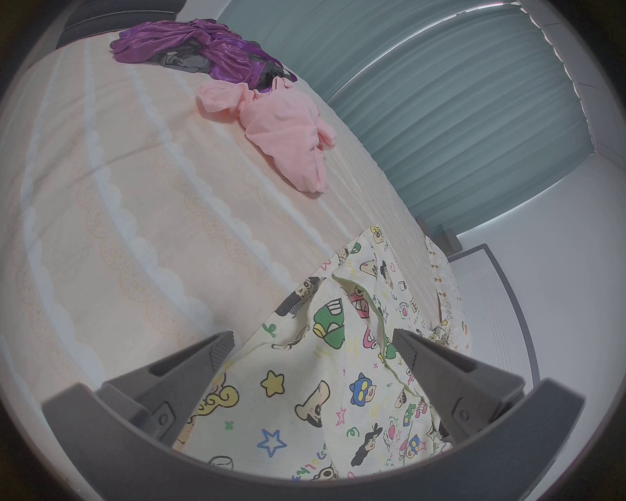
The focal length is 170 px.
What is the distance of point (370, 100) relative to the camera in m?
0.97

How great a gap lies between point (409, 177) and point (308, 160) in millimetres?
1396

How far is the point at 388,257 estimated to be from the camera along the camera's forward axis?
0.37 meters

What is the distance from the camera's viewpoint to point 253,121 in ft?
0.63

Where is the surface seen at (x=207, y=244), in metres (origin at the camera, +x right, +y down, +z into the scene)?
(-0.085, -0.005, 0.124)

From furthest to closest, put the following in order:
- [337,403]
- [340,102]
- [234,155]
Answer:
[340,102] → [234,155] → [337,403]

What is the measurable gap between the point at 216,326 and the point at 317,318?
3.53 inches

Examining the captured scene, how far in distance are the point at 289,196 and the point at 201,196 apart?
0.11m

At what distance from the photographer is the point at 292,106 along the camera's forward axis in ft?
0.64

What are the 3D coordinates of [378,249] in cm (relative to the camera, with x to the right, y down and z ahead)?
(14.4, -0.3, 35.0)

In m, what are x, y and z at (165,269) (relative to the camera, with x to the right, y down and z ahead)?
(-0.102, 0.013, 0.095)

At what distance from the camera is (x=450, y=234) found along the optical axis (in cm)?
131.1

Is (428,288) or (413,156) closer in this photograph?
(428,288)

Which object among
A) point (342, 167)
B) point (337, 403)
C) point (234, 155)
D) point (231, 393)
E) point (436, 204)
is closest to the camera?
point (231, 393)

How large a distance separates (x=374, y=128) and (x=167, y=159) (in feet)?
4.72

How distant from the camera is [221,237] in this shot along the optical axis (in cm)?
13.4

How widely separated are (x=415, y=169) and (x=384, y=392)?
1.50 m

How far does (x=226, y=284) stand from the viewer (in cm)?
12.2

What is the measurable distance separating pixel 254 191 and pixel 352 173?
14.89 inches

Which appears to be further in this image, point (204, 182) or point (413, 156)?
point (413, 156)

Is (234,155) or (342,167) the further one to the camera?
(342,167)

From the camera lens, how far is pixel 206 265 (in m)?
0.12

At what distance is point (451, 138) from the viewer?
2.951 ft
